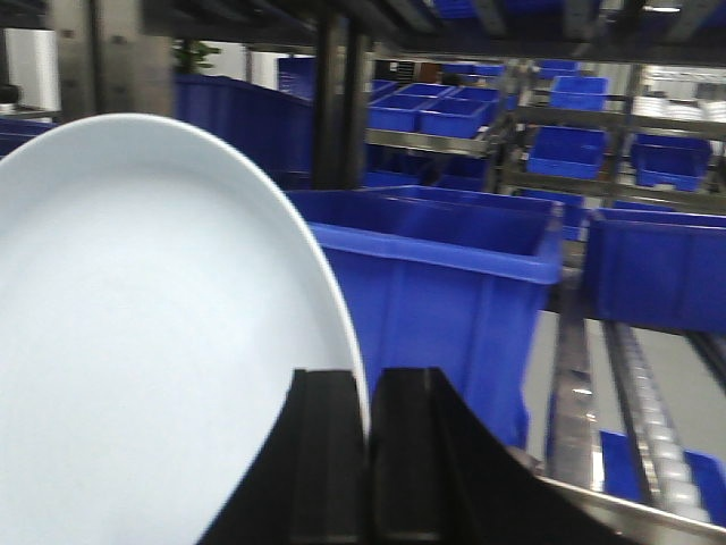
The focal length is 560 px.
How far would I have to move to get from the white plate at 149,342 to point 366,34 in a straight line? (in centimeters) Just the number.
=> 120.6
